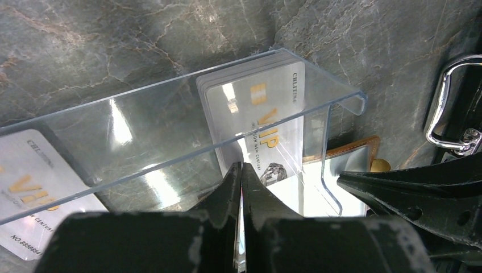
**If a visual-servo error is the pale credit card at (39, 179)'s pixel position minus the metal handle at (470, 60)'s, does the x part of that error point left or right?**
left

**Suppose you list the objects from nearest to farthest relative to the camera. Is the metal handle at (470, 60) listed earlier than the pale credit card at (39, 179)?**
no

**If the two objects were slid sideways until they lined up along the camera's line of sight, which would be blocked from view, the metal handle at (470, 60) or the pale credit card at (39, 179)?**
the metal handle

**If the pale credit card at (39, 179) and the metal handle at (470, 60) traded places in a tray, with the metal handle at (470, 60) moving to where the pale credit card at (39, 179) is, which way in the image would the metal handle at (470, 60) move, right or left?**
left

